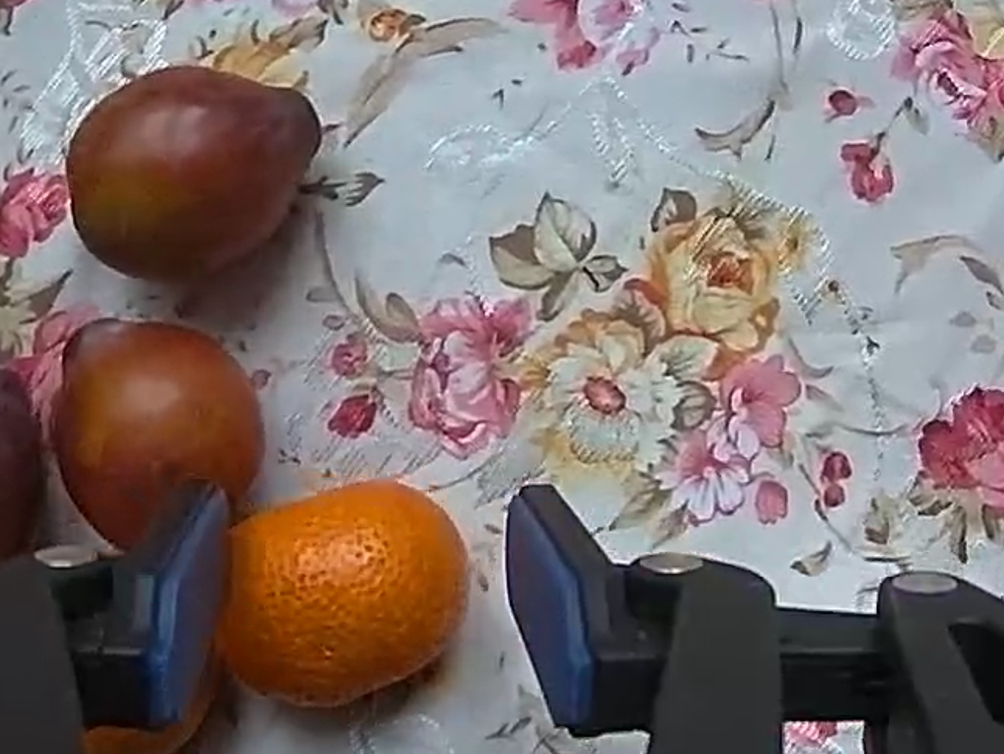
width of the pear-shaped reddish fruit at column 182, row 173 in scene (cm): 3.7
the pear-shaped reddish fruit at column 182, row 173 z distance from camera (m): 0.178
